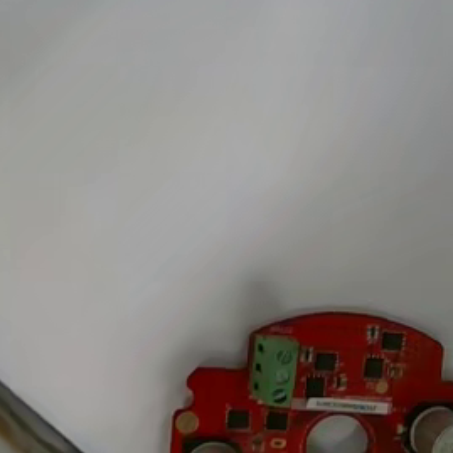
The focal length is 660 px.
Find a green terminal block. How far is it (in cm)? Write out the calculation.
Position in the image: (273, 373)
Opposite edges: (268, 404), (278, 337)
Size in the image = √((278 - 268)² + (404 - 337)²) = 68 px
Actual size ≈ 1.8 cm
Depth = focal length × actual size / size in the image = 660 × 1.8 / 68 = 17.5 cm
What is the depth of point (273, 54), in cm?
16.3
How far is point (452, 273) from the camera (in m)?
0.179
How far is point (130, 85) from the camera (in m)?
0.162
